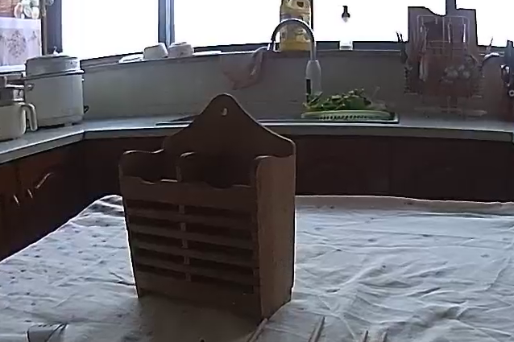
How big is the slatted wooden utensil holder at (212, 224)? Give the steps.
True size ~ 18.7 cm
Edges: (205, 306), (208, 104)
Size in the image = sqrt((208 - 205)**2 + (306 - 104)**2) = 202 px
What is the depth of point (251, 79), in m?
1.97
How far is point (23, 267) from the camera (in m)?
0.51
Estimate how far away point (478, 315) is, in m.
0.41
